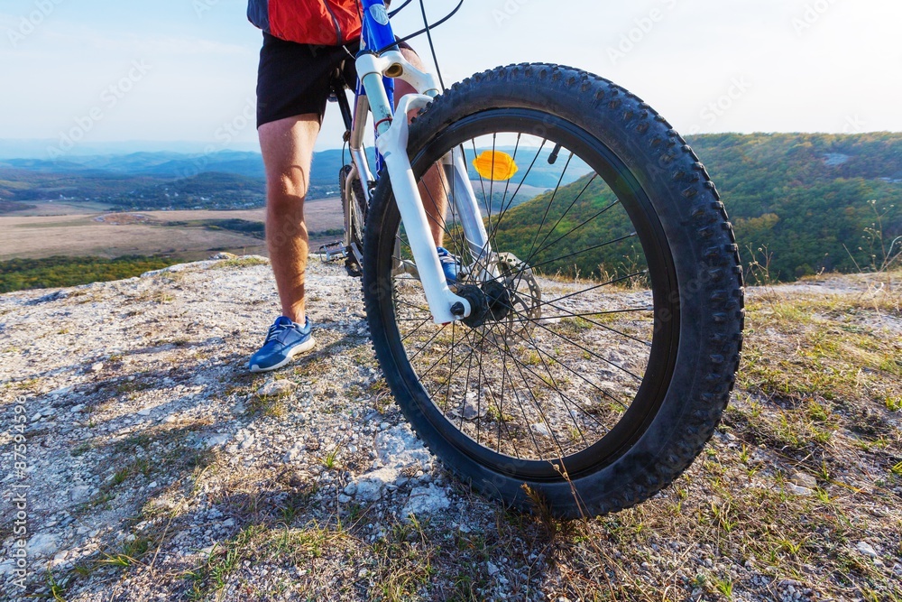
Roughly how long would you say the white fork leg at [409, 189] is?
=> Probably 45.8 cm.
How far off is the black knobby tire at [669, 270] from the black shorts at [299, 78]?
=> Close to 96.6 cm.
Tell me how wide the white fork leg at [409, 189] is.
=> About 3.8 cm across.
